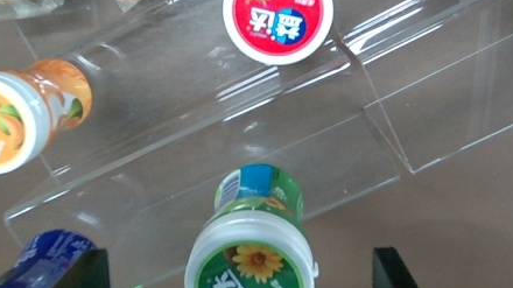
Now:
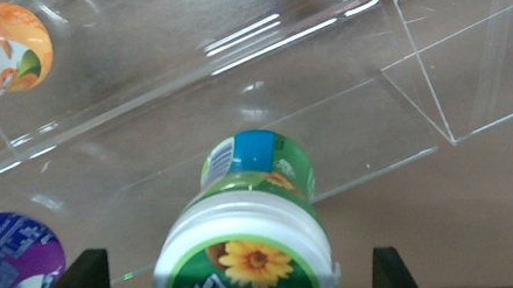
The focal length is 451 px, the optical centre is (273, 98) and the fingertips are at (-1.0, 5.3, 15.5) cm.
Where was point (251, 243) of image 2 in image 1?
[254, 247]
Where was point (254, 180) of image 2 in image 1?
[256, 202]
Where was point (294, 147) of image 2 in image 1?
[287, 177]
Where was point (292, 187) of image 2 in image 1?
[284, 208]
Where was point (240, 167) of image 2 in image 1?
[246, 193]
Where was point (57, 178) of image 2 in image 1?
[98, 201]
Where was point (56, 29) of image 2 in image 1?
[94, 80]
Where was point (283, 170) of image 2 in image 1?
[278, 195]
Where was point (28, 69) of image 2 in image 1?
[74, 113]
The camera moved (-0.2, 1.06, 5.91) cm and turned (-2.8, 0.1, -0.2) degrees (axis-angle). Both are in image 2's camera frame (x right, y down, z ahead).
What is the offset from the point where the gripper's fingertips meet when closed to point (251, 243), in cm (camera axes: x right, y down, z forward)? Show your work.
Same point in image 1: (254, 247)
Lens distortion: small
Corrected for the turn = (254, 247) rotated by (2.8, -0.1, 0.2) degrees = (253, 223)
Disparity in y = 223 - 243 = -20 px
Pixels from centre = 223 - 98 = 125 px
Depth = (focal length × move down - pixels from centre × move ahead) / disparity = (451 × 1.06 - 125 × 5.91) / (-20) = (478.06 - 738.75) / (-20) = -260.69 / (-20) = 13.0 cm
Right of the camera = (x - centre x) × depth / focal length = (251 - 273) × 13.0 / 451 = -0.6 cm
Down from the camera = (y - centre y) × depth / focal length = (243 - 98) × 13.0 / 451 = 4.2 cm
From the fingertips = (right, down, depth) - fingertips = (-0.6, 4.2, 13.0) - (-1.0, 5.3, 15.5) = (0.4, -1.1, -2.5) cm
Is that point where the fingertips would close? maybe
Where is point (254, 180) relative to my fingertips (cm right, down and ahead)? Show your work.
Same point in image 1: (256, 202)
Lens distortion: small
Corrected for the turn = (256, 202) rotated by (2.8, -0.1, 0.2) degrees = (255, 179)
Disparity in x = 255 - 254 = 1 px, too small to triangulate
Depth ≈ 15.0 cm
Right of the camera = (x - centre x) × depth / focal length = (254 - 273) × 15.0 / 451 = -0.6 cm
Down from the camera = (y - centre y) × depth / focal length = (180 - 98) × 15.0 / 451 = 2.7 cm
From the fingertips = (right, down, depth) - fingertips = (-0.6, 2.7, 15.0) - (-1.0, 5.3, 15.5) = (0.4, -2.6, -0.5) cm
Is that point where the fingertips would close? no
